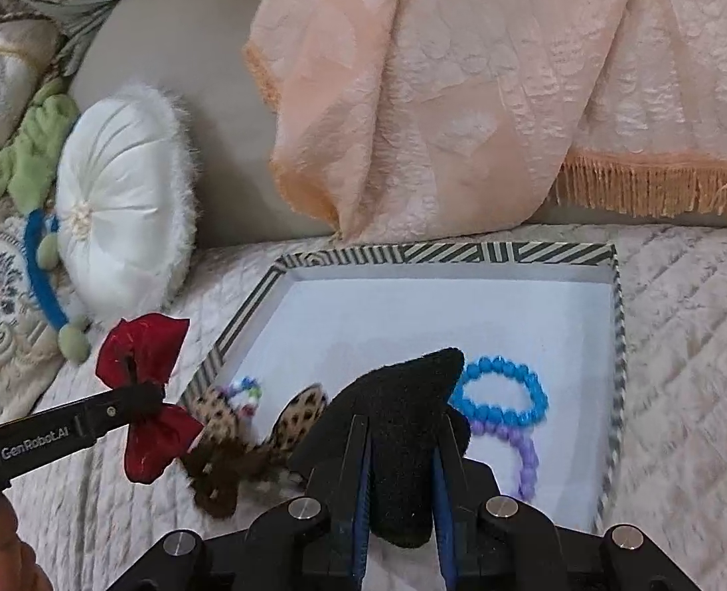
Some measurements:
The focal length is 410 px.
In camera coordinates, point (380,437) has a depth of 11 centimeters.
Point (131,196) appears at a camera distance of 48 centimeters.
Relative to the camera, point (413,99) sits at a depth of 36 centimeters.
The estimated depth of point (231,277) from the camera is 55 centimeters.
